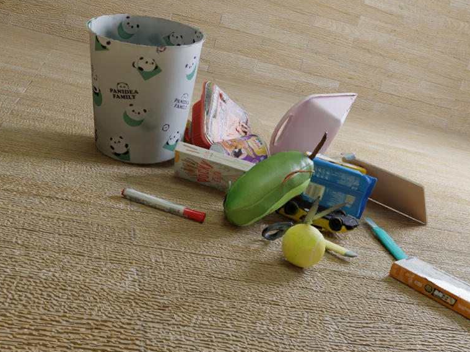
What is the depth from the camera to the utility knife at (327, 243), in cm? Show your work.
Edges: (284, 234), (356, 254)
Physical size across the view ≈ 12.9 cm
Size in the image = √((356 − 284)² + (254 − 234)²) = 75 px
Focal length ≈ 570 px
Depth = focal length × physical size / size in the image = 570 × 12.9 / 75 = 98.0 cm
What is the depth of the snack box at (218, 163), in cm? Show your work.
Edges: (175, 148), (248, 169)
Physical size across the view ≈ 14.8 cm
Size in the image = √((248 − 175)² + (169 − 148)²) = 76 px
Depth = focal length × physical size / size in the image = 570 × 14.8 / 76 = 111.0 cm
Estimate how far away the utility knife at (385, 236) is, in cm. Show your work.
Edges: (365, 217), (402, 259)
Physical size across the view ≈ 10.7 cm
Size in the image = √((402 − 365)² + (259 − 217)²) = 56 px
Depth = focal length × physical size / size in the image = 570 × 10.7 / 56 = 108.9 cm
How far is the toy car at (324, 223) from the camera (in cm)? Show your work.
Edges: (284, 204), (355, 228)
Physical size across the view ≈ 14.1 cm
Size in the image = √((355 − 284)² + (228 − 204)²) = 75 px
Depth = focal length × physical size / size in the image = 570 × 14.1 / 75 = 107.2 cm
